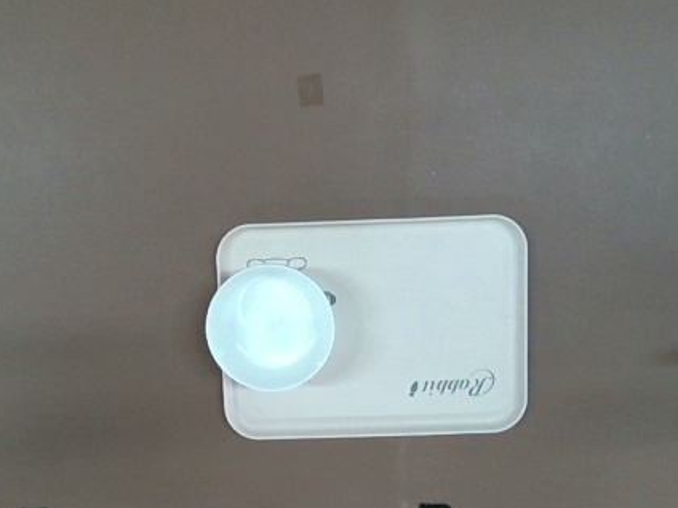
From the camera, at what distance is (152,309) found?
2.017 feet

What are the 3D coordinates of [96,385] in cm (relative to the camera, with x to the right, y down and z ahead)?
(-25.1, 13.7, 61.6)

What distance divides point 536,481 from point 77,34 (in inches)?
25.48

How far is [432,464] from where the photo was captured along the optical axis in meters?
0.643

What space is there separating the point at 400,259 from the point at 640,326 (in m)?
0.250

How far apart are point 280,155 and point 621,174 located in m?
0.333

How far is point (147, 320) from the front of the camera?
61.5cm

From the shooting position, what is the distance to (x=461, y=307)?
0.633 meters

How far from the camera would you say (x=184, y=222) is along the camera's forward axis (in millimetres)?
612

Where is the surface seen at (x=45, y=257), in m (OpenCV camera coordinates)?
(-0.299, 0.004, 0.605)

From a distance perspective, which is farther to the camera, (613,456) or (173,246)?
(613,456)

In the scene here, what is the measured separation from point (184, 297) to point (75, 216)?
13.7 centimetres

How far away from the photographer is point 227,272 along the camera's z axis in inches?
24.26

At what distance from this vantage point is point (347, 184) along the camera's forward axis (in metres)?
0.620

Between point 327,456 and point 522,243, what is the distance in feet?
0.956

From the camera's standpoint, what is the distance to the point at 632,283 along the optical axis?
644mm

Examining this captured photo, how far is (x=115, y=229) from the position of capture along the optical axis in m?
0.608

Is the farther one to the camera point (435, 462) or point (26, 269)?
point (435, 462)

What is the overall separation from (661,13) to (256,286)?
465 mm

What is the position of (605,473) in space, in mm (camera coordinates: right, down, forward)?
(273, 227, 654)
